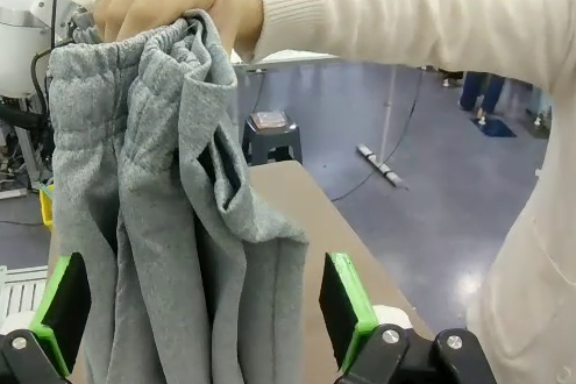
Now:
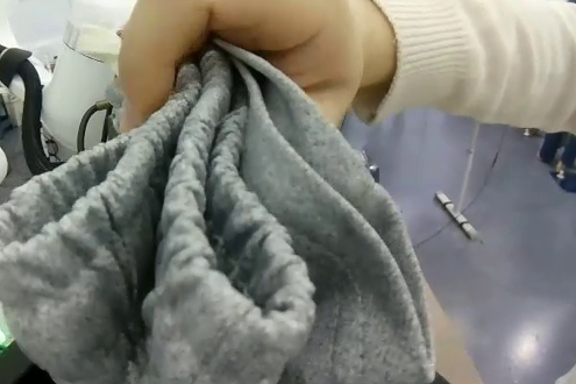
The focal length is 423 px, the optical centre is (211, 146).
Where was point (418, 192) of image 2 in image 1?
[339, 147]
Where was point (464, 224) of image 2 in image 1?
[388, 173]
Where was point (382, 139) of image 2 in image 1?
[301, 98]
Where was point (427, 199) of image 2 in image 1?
[349, 153]
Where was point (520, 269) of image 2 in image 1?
[447, 211]
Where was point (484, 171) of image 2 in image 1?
[404, 122]
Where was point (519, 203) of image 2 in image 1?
[441, 149]
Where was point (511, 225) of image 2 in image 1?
[434, 171]
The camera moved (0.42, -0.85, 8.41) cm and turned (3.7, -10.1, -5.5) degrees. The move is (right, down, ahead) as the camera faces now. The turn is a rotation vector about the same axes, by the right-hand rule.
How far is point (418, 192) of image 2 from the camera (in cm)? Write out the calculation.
Match in image 1: (339, 147)
Lens distortion: too large to triangulate
Depth by eye ≈ 253.2 cm
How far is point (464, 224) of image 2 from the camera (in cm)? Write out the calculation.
Match in image 1: (388, 173)
Lens distortion: too large to triangulate
Depth by eye ≈ 212.2 cm
